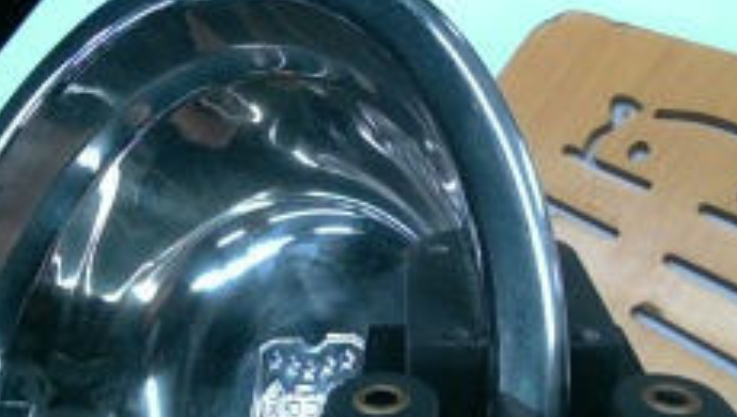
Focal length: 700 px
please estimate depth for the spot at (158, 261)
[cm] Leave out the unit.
17.2

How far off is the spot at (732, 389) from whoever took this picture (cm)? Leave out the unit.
14.2

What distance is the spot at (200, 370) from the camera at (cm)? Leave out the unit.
16.7

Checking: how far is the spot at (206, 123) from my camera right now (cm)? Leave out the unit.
16.1

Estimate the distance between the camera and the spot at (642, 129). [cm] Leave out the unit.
18.2

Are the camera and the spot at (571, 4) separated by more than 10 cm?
Yes

